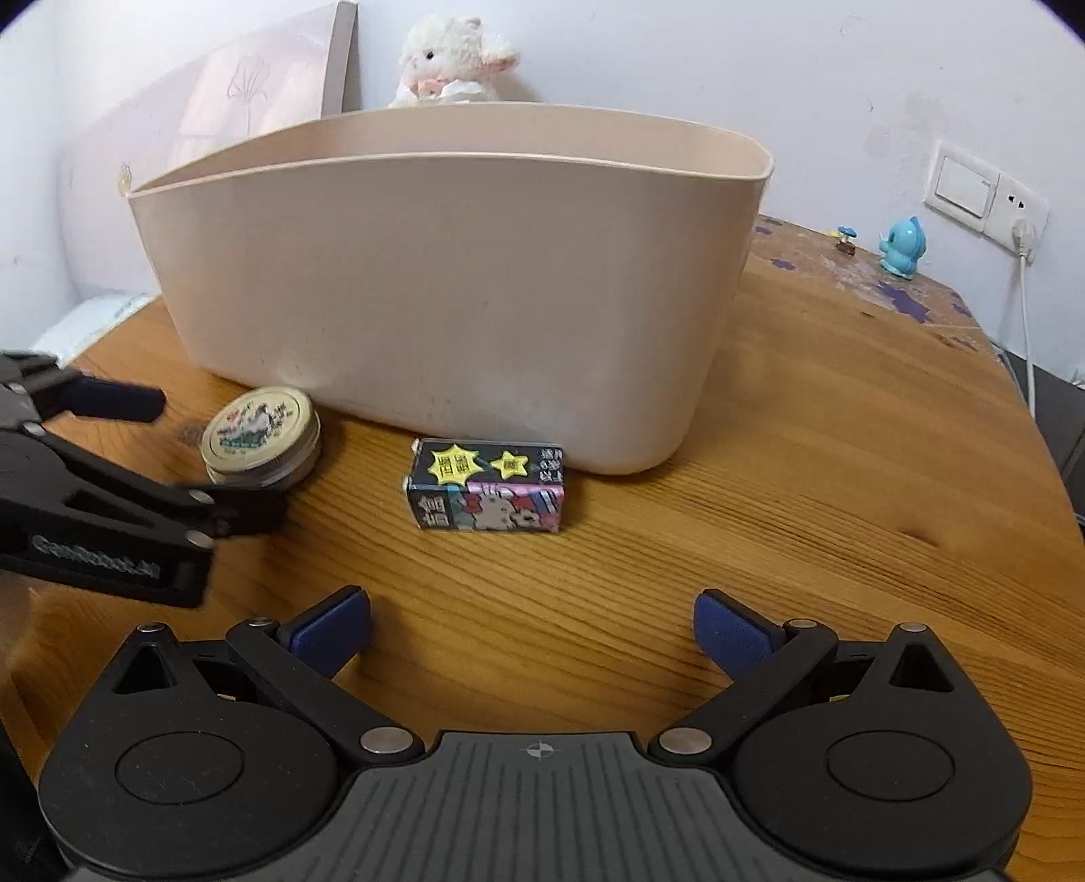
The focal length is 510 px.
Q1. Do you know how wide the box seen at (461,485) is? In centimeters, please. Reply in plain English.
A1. Roughly 3.0 cm.

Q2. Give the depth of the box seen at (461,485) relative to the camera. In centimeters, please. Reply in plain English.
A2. I'd say 16.3 cm.

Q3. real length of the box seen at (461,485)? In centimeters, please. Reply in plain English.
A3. close to 5.2 cm

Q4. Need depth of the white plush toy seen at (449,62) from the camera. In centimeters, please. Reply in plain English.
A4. It's roughly 42.9 cm from the lens.

